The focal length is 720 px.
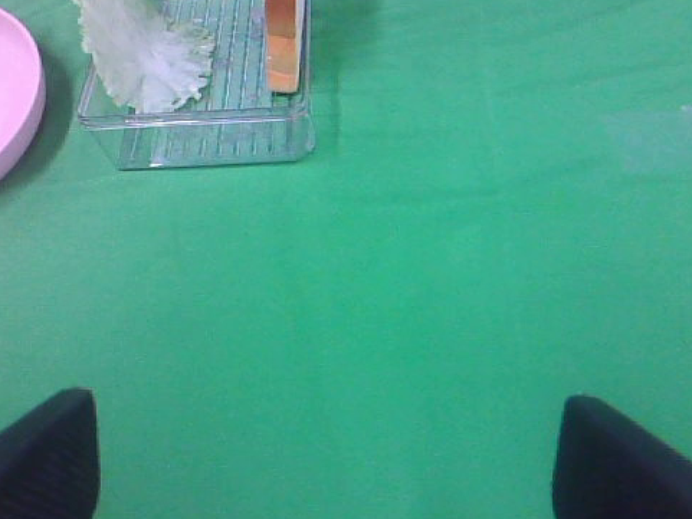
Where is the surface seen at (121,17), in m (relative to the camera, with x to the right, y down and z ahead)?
(-0.144, -0.155, 0.461)

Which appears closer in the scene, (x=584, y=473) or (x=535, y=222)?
(x=584, y=473)

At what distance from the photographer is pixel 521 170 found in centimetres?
41.4

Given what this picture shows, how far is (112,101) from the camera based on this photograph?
0.450 meters

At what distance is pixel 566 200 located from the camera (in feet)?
1.313

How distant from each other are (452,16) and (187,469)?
34.2cm

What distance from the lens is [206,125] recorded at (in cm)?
41.2

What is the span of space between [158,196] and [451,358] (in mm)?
197

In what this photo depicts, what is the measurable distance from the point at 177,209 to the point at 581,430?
0.338 metres

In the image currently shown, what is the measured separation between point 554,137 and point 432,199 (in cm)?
8.4

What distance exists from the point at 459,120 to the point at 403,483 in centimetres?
22.4

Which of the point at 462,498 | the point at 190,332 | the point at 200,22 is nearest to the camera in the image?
the point at 462,498

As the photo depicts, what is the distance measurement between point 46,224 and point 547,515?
310mm

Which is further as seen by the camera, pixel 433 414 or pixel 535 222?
pixel 535 222

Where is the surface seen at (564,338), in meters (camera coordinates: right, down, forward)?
(0.106, 0.039, 0.354)

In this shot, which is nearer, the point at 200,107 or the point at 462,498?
the point at 462,498

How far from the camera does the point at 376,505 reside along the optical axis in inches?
12.45

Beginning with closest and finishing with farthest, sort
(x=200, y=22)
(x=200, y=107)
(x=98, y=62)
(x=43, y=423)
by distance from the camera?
(x=43, y=423) → (x=98, y=62) → (x=200, y=107) → (x=200, y=22)

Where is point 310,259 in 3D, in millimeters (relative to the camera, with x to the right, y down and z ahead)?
(-20, 0, 391)

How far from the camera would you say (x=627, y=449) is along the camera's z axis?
0.333ft

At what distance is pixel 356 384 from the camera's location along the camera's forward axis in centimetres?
34.8

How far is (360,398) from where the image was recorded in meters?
0.344

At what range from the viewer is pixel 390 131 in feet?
1.441
